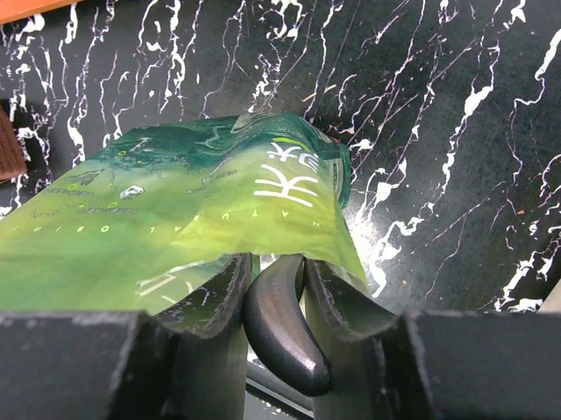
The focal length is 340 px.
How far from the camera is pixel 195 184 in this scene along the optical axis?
0.18 meters

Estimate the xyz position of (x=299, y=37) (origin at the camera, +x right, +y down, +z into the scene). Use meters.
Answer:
(0.014, -0.167, 0.322)

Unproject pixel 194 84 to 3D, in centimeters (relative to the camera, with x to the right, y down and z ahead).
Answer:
(-9.5, -13.7, 36.1)

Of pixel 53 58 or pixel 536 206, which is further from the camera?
pixel 53 58

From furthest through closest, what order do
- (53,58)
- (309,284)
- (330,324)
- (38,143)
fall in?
1. (38,143)
2. (53,58)
3. (309,284)
4. (330,324)

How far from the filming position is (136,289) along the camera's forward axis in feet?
0.41

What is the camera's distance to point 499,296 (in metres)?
0.32

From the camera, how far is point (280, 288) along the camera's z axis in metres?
0.10

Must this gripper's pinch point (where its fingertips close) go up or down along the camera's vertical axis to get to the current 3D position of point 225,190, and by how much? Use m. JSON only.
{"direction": "up", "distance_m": 0.031}

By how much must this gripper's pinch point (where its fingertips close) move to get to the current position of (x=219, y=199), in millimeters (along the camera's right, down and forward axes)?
(-29, -26, 13)

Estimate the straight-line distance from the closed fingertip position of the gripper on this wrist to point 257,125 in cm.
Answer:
11.6

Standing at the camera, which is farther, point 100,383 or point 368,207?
point 368,207

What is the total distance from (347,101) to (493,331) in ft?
1.03

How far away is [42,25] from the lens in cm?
39.5

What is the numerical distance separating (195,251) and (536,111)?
0.997 ft

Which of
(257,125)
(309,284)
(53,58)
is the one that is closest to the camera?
(309,284)

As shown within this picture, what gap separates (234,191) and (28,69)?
41.6cm

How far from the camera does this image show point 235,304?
0.09m

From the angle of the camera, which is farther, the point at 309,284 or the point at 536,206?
the point at 536,206

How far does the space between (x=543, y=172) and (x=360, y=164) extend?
15.5 cm

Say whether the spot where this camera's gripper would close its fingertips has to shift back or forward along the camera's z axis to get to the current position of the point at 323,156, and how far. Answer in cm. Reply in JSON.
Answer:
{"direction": "forward", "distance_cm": 7.7}

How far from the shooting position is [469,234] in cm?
31.9

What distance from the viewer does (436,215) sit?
0.32 meters

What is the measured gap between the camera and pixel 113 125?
39.8 centimetres

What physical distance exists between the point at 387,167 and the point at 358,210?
0.164 ft

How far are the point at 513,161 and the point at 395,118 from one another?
0.352 ft

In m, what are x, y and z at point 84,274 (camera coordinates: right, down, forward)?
(-0.077, 0.023, 0.131)
